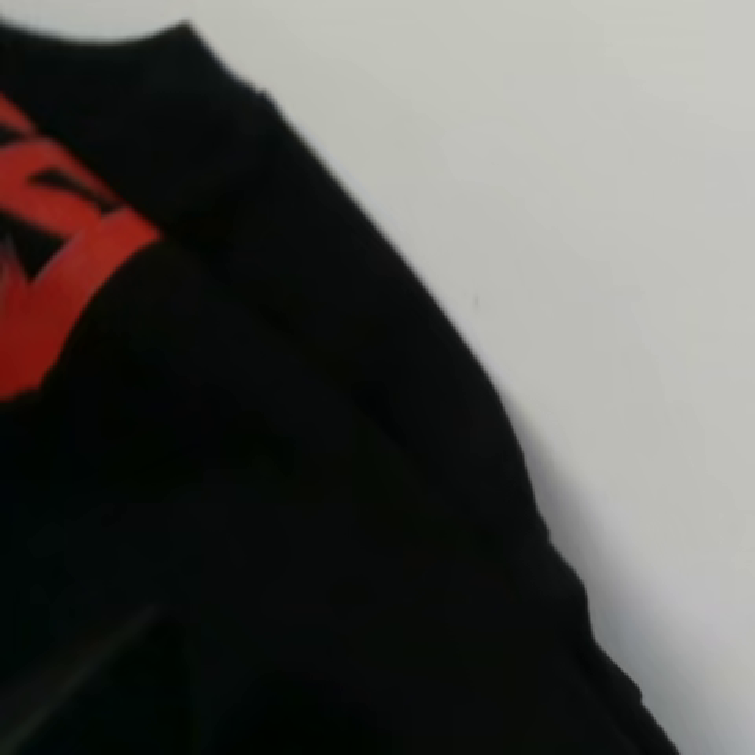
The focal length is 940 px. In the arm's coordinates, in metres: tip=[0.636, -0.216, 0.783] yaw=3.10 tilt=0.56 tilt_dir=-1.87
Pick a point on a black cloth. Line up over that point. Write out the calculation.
Black cloth: at (263, 447)
Going straight down, the gripper lands at: (468, 589)
Gap right in the picture ≈ -0.039 m
Gap up in the picture ≈ 0.028 m
Picture right, in the arm's axes = (cos(yaw), sin(yaw)) = (cos(3.10), sin(3.10)) = (-0.999, 0.042)
Picture up, in the arm's axes = (-sin(yaw), cos(yaw)) = (-0.042, -0.999)
Move = gap right * picture right + gap up * picture up = -0.039 * (-0.999, 0.042) + 0.028 * (-0.042, -0.999) = (0.038, -0.030) m
Goal = tip + move = (0.636, -0.216) + (0.038, -0.030) = (0.674, -0.246) m
Distance to move = sqrt(0.038^2 + (-0.030)^2) = 0.048 m
Lined up before the move (within 0.02 m)? 0.048 >= 0.02, so no
